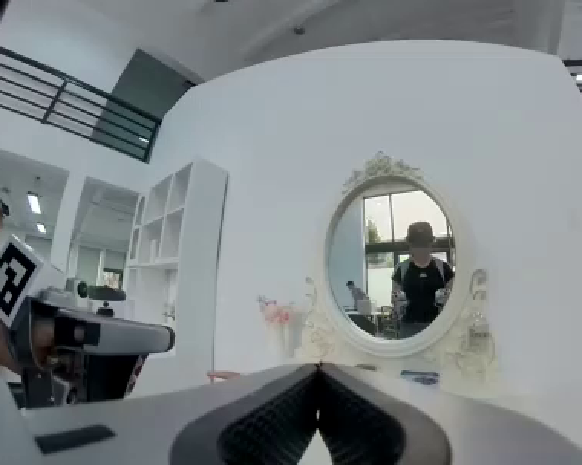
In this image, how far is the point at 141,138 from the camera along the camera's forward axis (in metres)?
2.979

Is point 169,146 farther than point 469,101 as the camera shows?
Yes

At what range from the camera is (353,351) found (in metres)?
0.717

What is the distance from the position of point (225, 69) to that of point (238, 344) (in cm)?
440.4

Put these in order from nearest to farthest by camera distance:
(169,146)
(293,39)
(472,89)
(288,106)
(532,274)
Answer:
(532,274)
(472,89)
(288,106)
(169,146)
(293,39)

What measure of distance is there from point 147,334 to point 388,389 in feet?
0.641

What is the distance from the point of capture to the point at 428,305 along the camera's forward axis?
0.634m

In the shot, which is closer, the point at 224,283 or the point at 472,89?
the point at 472,89

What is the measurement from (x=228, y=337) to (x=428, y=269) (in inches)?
41.29

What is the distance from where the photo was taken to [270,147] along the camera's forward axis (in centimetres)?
130.8

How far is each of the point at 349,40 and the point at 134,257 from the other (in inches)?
138.57

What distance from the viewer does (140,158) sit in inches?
116.13

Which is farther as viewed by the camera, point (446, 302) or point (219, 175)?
point (219, 175)

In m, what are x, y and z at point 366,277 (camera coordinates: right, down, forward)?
(0.271, 0.162, 0.790)

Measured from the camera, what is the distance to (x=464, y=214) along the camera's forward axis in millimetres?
624

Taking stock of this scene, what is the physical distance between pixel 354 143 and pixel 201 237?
3.167ft

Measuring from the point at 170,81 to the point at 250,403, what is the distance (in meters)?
4.589

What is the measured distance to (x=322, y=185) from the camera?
101.8 centimetres

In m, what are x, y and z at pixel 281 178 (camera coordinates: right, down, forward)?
(-0.054, -0.280, 1.193)

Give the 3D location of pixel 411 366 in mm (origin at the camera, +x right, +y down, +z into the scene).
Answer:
(369, 422, 593)

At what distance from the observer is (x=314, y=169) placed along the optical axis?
3.499 ft

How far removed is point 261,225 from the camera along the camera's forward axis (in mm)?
1208

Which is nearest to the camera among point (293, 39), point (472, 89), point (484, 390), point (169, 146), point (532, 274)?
point (484, 390)
